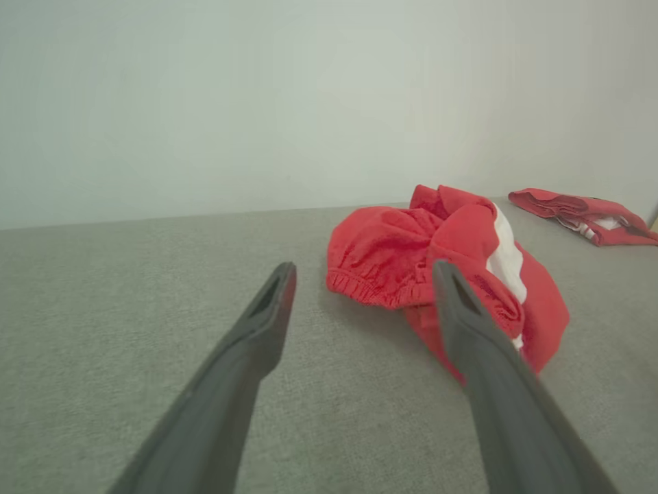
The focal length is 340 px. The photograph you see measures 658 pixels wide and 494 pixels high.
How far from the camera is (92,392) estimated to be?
19.6 cm

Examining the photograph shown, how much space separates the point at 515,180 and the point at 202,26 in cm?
70.7

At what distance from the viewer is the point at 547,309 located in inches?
9.11

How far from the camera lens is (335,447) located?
180mm

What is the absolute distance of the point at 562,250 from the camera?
0.413m

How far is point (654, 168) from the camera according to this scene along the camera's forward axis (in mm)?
923

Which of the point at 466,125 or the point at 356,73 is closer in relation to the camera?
the point at 356,73

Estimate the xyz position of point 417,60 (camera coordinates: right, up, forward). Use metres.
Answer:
(0.156, 0.328, 0.580)

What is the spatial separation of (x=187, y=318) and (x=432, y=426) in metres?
0.186

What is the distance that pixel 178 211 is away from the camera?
0.578 meters

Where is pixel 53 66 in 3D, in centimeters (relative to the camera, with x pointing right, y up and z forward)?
(-35.4, 23.1, 44.7)

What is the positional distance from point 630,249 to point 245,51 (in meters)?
0.649

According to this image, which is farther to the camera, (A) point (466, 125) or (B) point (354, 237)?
(A) point (466, 125)

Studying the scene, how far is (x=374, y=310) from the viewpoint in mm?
272

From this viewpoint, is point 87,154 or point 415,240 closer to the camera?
point 415,240

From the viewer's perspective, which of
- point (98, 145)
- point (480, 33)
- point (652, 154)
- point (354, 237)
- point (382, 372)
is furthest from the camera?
point (652, 154)

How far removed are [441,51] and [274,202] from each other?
1.320 ft

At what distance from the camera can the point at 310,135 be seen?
0.584m

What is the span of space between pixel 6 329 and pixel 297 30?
49.9 centimetres

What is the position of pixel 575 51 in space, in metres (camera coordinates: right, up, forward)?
(0.527, 0.422, 0.663)

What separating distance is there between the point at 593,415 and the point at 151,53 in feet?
2.070

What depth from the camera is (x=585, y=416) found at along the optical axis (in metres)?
0.208

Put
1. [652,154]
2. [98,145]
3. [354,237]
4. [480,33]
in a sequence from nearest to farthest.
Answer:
[354,237] → [98,145] → [480,33] → [652,154]
